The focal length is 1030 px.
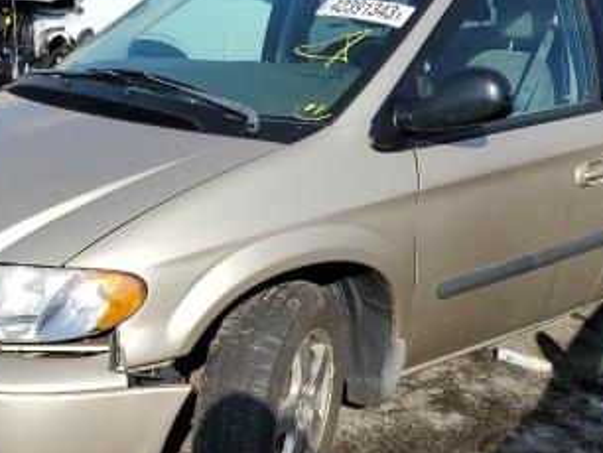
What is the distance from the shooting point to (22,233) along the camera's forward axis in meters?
2.68

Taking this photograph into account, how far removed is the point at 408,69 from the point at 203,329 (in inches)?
44.4

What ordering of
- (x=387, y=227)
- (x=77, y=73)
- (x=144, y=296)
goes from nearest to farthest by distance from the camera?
1. (x=144, y=296)
2. (x=387, y=227)
3. (x=77, y=73)

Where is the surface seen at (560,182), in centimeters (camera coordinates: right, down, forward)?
(92, -16, 369)

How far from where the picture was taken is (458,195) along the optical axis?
3.33m

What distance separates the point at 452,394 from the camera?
424 cm

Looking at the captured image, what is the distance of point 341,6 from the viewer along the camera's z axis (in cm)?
363

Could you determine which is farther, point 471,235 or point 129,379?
point 471,235

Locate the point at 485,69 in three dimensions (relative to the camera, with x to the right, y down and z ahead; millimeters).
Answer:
(583, -495, 3279)

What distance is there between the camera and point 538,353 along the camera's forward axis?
4742 millimetres

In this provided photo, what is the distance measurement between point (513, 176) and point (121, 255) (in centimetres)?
149

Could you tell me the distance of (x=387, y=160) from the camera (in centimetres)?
315

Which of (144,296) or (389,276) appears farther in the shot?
(389,276)

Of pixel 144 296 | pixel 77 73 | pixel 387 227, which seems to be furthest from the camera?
pixel 77 73

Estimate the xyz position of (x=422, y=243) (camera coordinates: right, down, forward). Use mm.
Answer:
(383, 53, 3256)

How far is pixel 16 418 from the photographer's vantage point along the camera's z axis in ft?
8.30

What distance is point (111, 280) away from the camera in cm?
261

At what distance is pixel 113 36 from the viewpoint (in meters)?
4.05

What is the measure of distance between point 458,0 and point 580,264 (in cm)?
116

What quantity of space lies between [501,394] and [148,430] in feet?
6.67

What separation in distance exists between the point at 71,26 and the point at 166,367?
5.58 metres

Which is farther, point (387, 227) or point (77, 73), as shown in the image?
point (77, 73)

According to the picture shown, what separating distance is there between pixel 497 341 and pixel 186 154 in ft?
5.00
